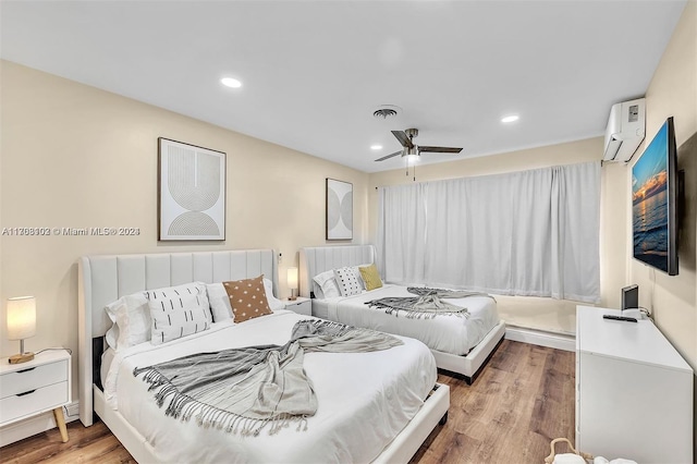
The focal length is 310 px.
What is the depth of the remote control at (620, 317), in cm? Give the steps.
Opposite edges: (602, 316), (637, 320)
Real size across the line of sight ≈ 26.4 cm
Size in the image = √((637 - 602)² + (320 - 316)²) = 35 px
Depth = focal length × real size / size in the image = 310 × 26.4 / 35 = 233.8 cm
